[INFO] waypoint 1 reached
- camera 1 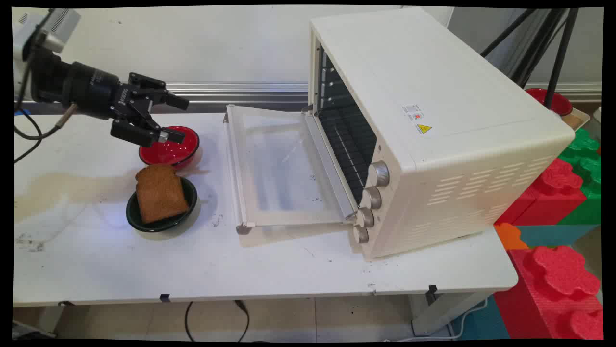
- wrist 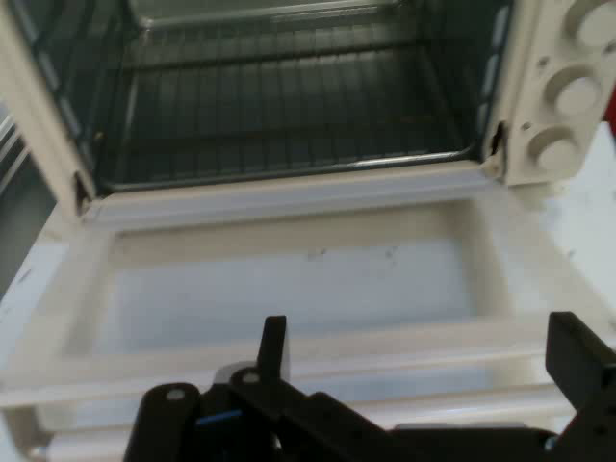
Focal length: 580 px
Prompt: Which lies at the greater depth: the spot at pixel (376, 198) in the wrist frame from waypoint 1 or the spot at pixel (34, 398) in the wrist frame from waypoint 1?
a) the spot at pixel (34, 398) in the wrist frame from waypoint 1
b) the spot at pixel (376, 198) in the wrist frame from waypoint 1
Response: b

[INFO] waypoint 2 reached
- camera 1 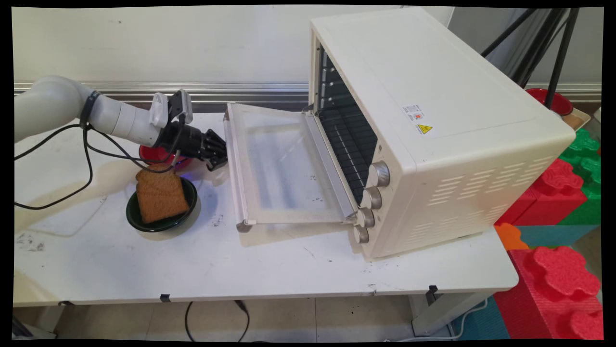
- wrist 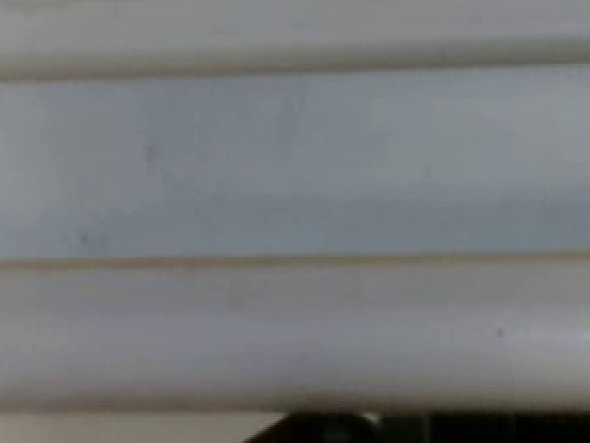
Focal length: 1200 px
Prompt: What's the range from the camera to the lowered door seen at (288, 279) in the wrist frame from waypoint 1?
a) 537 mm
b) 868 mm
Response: a

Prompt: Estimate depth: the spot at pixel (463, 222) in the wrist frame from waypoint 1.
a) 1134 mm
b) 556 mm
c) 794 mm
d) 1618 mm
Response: b

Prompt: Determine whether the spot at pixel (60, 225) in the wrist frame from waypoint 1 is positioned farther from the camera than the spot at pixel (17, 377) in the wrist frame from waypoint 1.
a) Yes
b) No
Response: a

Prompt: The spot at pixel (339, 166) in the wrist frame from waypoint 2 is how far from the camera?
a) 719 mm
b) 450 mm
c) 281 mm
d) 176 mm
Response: c

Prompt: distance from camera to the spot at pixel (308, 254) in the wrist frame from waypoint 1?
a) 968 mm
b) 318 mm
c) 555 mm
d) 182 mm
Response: c

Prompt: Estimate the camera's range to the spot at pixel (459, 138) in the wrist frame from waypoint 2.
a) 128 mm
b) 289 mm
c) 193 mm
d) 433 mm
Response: b

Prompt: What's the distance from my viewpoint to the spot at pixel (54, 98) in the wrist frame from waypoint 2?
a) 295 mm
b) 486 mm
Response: a

